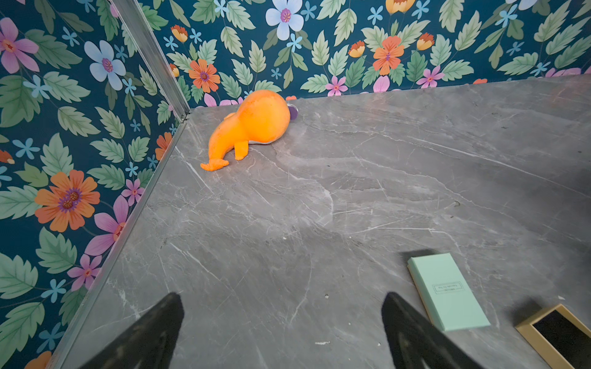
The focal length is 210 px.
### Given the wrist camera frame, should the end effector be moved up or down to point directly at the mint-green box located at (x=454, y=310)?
Down

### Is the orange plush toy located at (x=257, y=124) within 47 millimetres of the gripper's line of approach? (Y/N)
N

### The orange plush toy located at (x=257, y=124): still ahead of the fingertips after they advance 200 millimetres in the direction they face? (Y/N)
Y

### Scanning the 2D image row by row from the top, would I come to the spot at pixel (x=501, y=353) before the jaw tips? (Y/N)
N

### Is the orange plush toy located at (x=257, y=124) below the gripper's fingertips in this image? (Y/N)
N

